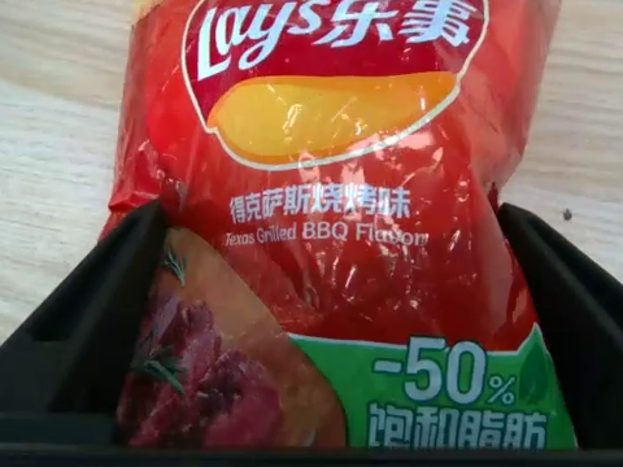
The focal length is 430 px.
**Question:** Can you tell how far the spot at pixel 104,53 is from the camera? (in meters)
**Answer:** About 0.162 m

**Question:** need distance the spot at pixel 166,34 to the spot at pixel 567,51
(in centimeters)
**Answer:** About 14.0 cm

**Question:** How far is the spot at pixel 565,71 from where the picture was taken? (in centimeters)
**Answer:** About 15.3 cm

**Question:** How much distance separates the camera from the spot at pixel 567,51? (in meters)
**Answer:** About 0.155 m

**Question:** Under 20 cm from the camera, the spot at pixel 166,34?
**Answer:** Yes

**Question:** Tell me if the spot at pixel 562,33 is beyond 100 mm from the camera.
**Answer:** Yes

